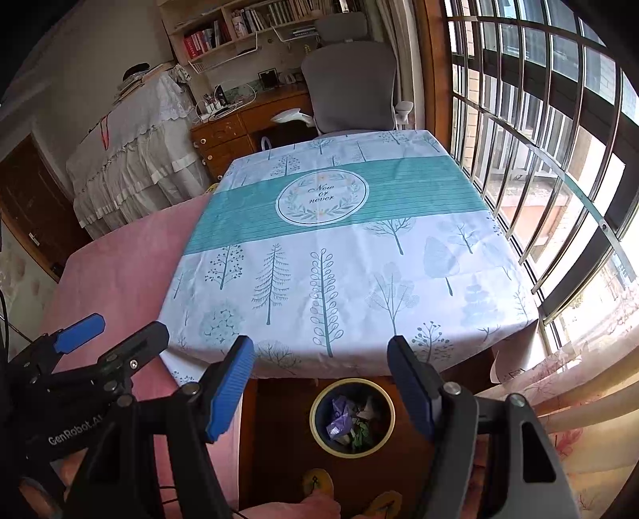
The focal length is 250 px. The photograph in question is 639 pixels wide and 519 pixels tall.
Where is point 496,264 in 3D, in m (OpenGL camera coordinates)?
(0.282, 0.017, -0.319)

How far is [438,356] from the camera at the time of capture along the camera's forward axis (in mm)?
317

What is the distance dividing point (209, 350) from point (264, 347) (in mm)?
101

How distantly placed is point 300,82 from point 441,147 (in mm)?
1287

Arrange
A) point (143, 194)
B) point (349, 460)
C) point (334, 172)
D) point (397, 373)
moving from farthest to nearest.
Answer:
point (143, 194) → point (349, 460) → point (334, 172) → point (397, 373)

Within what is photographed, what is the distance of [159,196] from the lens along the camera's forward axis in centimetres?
139.7

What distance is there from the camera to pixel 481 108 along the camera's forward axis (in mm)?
598

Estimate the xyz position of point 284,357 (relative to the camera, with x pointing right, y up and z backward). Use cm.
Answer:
(-5.1, -11.8, -32.9)

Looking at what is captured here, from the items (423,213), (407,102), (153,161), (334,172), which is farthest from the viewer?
(153,161)

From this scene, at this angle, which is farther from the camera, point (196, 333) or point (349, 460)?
point (349, 460)

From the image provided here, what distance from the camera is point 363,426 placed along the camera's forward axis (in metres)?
0.653

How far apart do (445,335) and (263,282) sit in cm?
28.9

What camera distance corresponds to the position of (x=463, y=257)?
1.121 feet

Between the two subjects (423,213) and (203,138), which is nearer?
(423,213)

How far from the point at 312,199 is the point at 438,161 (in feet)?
1.094

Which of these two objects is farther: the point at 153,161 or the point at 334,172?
the point at 153,161

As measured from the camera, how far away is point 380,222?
0.422m

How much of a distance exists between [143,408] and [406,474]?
948mm

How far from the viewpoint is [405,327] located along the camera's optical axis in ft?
0.990

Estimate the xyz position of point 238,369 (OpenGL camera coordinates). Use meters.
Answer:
(-0.037, -0.042, -0.099)

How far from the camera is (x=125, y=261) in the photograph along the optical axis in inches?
31.39

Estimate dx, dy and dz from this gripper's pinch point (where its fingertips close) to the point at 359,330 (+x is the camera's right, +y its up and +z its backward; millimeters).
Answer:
(50, -37, -185)

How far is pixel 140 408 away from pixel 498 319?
1.242 feet

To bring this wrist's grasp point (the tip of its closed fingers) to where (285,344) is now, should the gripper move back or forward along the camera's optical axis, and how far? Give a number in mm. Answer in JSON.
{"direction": "forward", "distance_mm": 195}

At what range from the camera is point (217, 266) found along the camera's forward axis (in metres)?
0.444

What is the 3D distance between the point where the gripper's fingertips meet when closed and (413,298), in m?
0.233

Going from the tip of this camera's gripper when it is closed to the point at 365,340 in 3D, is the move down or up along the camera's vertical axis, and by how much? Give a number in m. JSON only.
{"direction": "down", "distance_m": 0.049}
